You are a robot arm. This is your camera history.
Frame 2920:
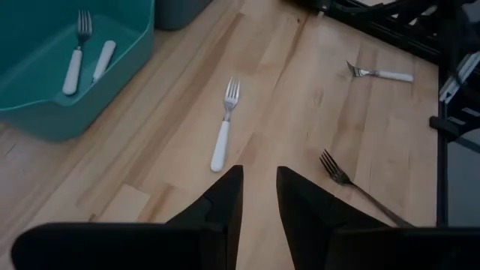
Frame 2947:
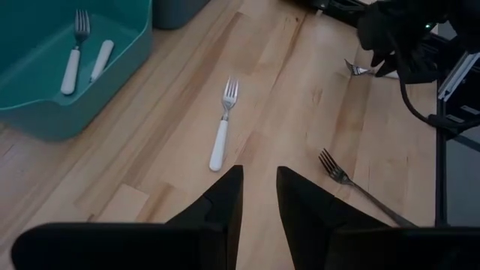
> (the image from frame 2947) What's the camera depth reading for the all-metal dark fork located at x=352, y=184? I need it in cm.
39.7 centimetres.
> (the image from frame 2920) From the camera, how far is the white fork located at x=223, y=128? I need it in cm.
39.4 centimetres.
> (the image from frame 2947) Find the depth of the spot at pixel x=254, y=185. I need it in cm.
36.8 centimetres.
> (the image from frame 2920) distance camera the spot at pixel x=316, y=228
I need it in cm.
6.5 centimetres.
